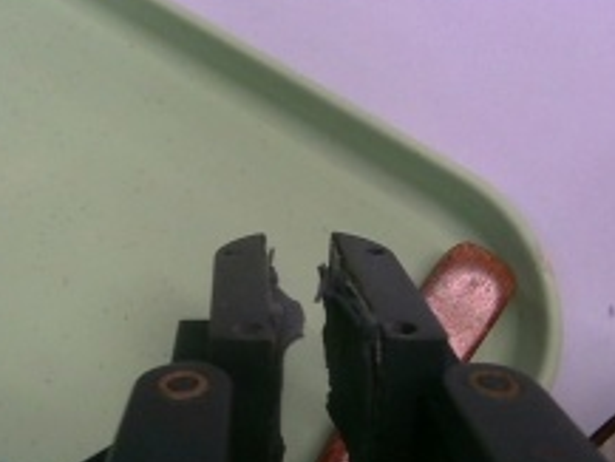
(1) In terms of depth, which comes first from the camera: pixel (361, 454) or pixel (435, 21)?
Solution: Pixel (361, 454)
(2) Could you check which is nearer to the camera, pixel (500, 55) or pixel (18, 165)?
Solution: Pixel (18, 165)
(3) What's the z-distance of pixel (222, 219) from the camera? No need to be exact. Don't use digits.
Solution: One hundred forty-one millimetres
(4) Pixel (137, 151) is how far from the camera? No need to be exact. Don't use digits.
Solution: One hundred forty-six millimetres
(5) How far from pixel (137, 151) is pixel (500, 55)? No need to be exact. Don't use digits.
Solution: Ninety-eight millimetres
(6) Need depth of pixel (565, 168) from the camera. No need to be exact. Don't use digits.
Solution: One hundred fifty-nine millimetres
